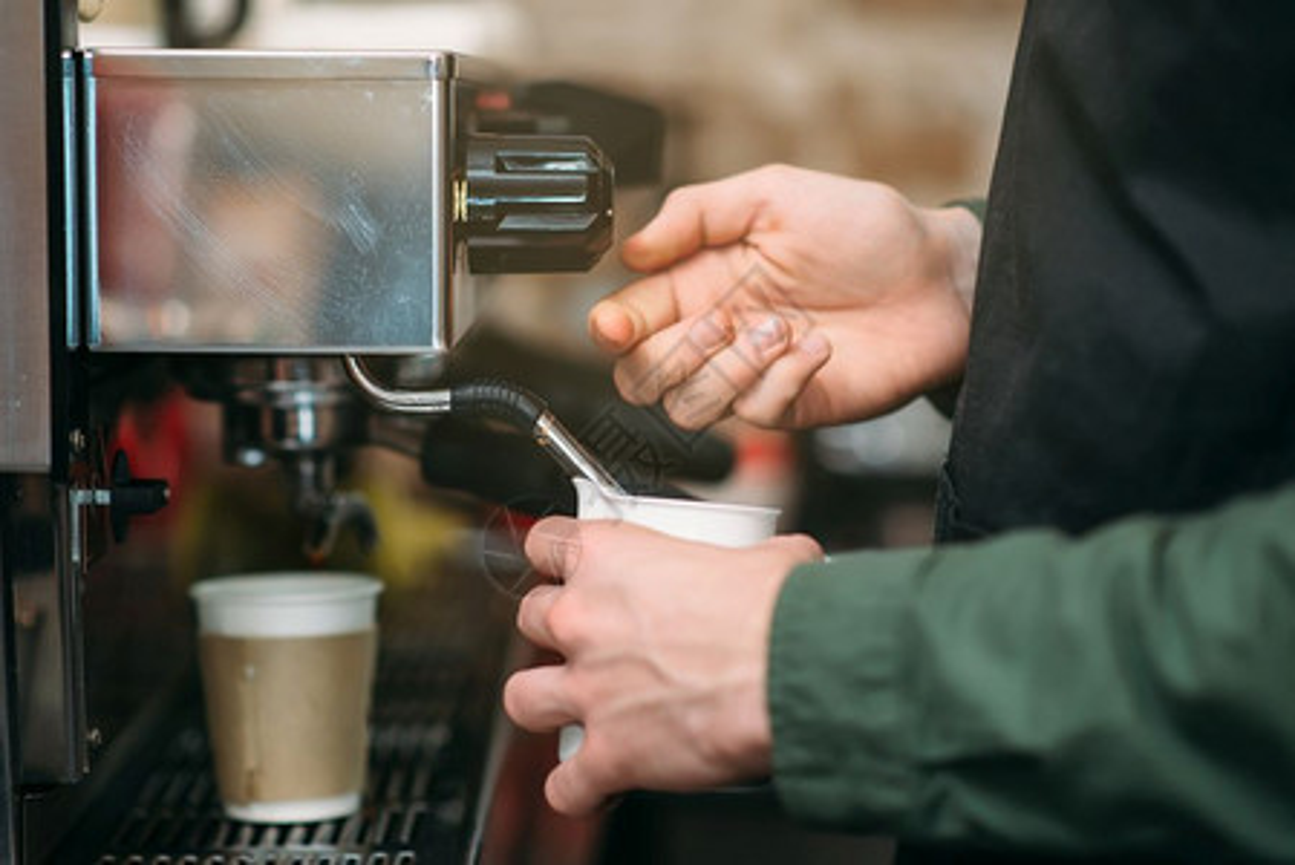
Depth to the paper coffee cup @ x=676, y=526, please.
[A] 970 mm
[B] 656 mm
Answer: [A] 970 mm
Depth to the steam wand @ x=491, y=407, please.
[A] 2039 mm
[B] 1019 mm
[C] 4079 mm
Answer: [B] 1019 mm
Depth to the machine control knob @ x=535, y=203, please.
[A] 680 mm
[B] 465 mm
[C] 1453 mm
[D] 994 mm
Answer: [D] 994 mm
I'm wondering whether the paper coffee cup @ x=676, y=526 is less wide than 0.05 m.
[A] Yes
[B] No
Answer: [B] No
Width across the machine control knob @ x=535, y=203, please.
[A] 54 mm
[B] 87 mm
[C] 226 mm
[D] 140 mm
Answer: [A] 54 mm
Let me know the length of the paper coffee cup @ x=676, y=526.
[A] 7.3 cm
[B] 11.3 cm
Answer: [B] 11.3 cm
